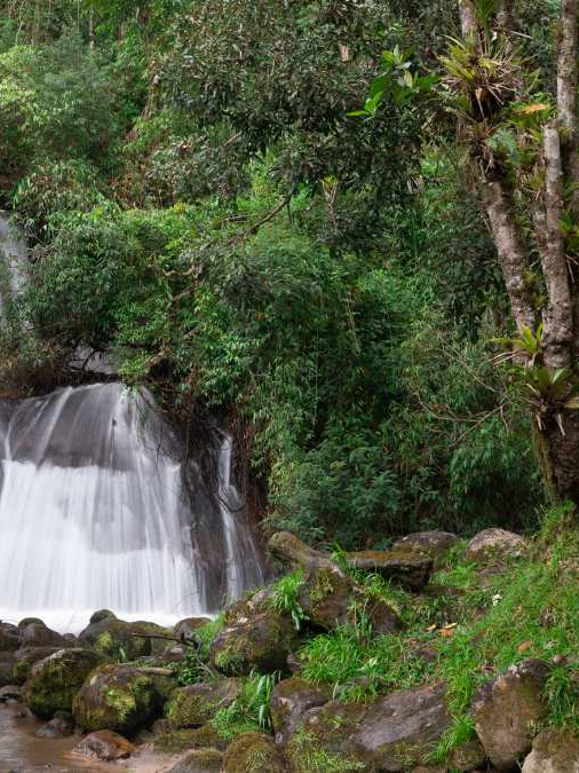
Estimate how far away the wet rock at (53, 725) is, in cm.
792.6
